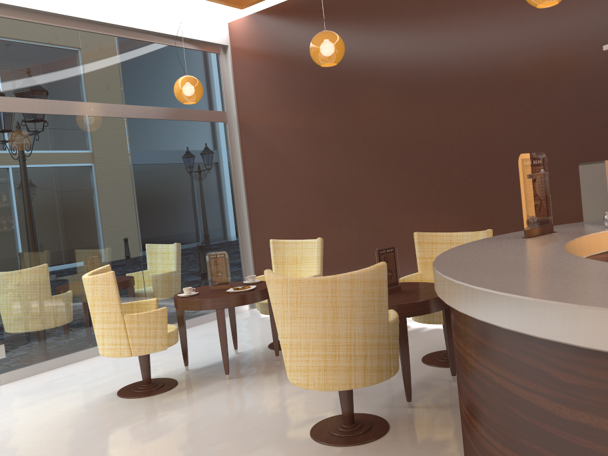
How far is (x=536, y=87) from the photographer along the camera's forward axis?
5.01 meters

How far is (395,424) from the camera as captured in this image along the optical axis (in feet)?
11.7

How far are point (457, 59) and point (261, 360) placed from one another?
338 centimetres

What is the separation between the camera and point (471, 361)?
6.41 feet

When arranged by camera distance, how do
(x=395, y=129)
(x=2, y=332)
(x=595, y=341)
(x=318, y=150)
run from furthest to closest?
(x=318, y=150), (x=395, y=129), (x=2, y=332), (x=595, y=341)

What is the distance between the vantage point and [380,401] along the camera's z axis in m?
3.96

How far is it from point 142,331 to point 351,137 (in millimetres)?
3329

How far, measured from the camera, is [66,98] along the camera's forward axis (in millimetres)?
6064

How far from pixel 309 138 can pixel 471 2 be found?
2455 mm

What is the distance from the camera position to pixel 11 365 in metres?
5.54

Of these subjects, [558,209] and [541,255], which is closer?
[541,255]

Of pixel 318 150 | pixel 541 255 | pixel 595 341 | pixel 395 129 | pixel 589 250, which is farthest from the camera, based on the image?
pixel 318 150

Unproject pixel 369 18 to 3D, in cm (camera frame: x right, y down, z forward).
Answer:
(71, -227, 633)

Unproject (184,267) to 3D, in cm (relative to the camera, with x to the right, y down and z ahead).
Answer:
(-143, 47, 713)

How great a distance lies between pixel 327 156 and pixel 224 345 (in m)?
2.92

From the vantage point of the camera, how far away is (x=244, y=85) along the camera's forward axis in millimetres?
7685

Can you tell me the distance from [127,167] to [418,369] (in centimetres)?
391

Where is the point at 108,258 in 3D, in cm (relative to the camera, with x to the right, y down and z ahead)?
(-208, 33, 636)

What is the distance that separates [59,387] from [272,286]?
2864 mm

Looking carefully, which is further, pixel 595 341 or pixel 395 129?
pixel 395 129

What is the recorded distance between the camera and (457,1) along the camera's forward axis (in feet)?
18.2

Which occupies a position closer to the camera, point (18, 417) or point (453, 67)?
point (18, 417)

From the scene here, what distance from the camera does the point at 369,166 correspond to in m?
6.56
